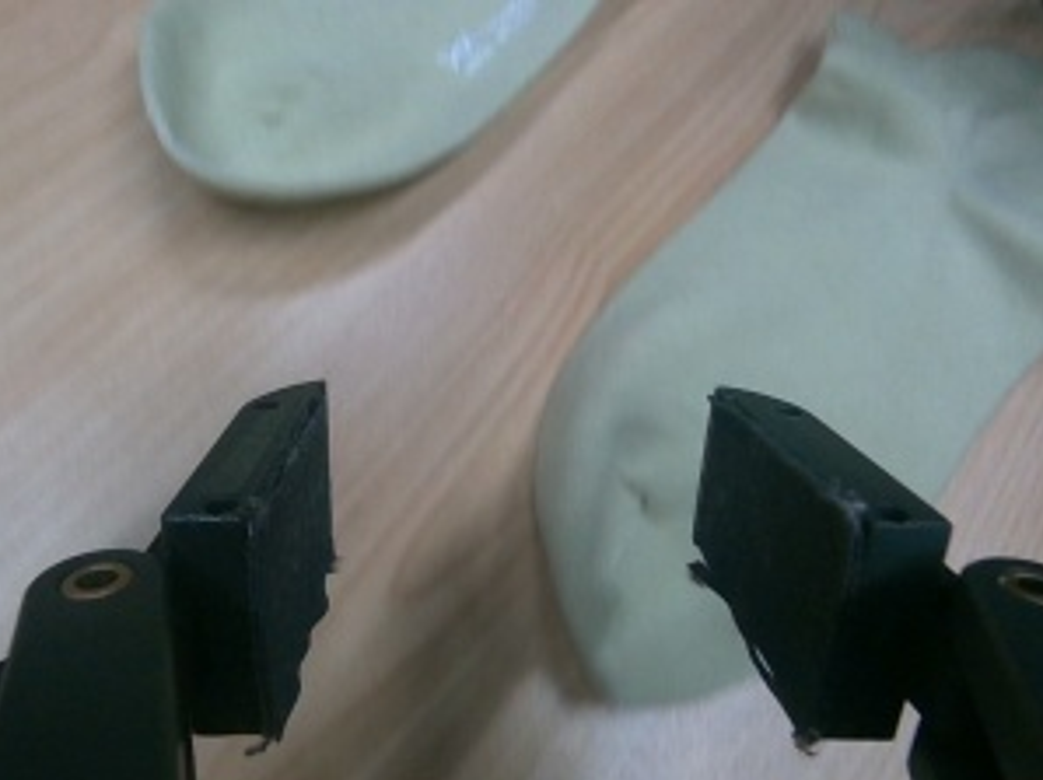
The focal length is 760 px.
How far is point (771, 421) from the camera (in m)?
0.09
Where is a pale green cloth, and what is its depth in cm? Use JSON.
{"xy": [929, 222], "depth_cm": 17.3}
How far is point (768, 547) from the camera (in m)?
0.09
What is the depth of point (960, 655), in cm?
6.6
